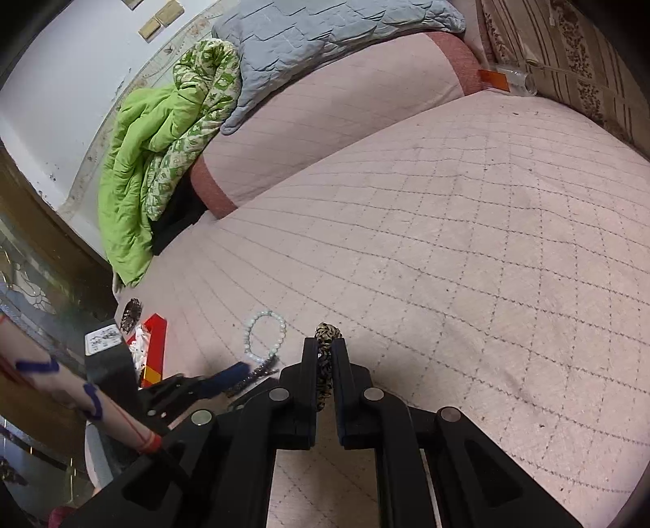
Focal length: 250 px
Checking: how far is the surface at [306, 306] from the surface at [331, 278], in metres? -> Approximately 0.038 metres.
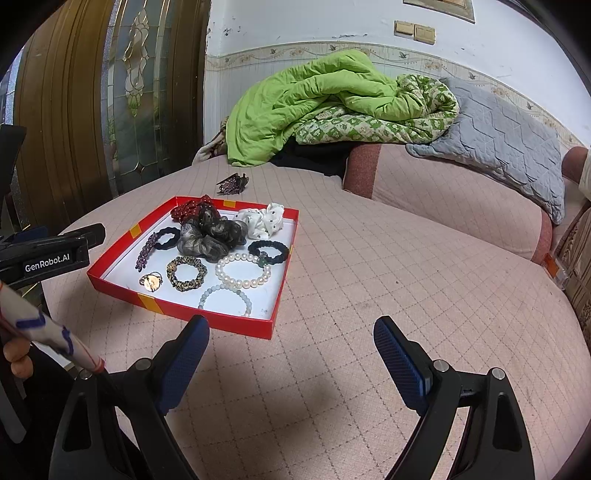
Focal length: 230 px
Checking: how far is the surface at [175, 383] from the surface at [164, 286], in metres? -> Approximately 0.218 metres.
